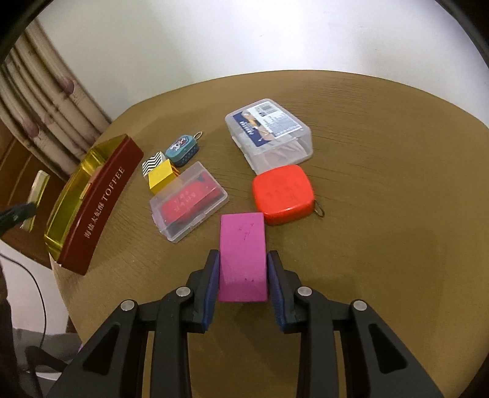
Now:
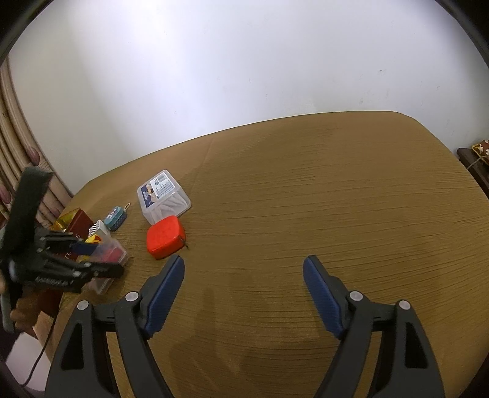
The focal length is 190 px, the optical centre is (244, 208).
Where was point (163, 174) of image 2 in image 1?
[268, 104]
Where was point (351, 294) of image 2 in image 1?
on the gripper
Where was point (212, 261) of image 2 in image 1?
[354, 243]
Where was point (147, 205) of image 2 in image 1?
[257, 143]
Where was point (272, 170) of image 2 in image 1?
[401, 140]
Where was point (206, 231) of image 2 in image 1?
[341, 197]
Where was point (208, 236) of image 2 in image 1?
[345, 206]
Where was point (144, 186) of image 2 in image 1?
[238, 114]
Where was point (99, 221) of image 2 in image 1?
[160, 153]
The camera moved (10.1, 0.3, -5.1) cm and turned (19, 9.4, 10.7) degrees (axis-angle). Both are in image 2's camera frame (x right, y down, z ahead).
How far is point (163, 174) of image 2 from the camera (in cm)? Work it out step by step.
Match in image 1: (268, 104)
Lens distortion: too large to triangulate
Estimated depth ≈ 26.5 cm
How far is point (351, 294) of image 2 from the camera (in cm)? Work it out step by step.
Match in image 1: it moves with the camera, so can't triangulate
Estimated depth ≈ 7.0 cm
